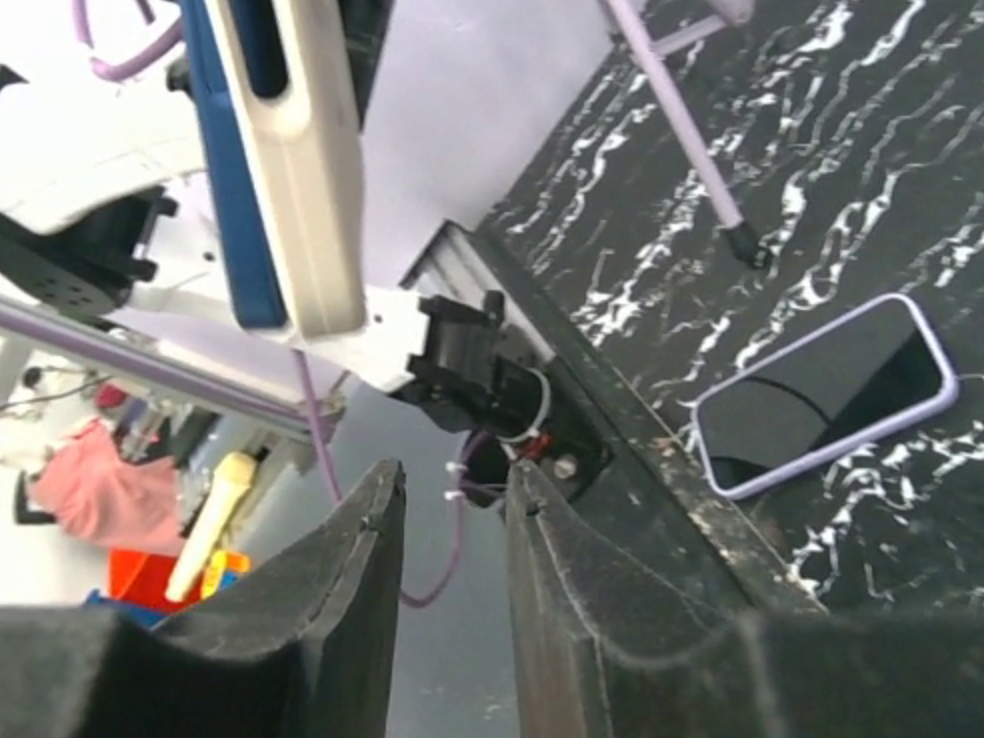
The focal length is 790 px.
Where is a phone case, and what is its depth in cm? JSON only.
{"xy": [945, 399], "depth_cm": 41.1}
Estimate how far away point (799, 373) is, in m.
0.489
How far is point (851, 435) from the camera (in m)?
0.446
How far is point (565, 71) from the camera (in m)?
0.808
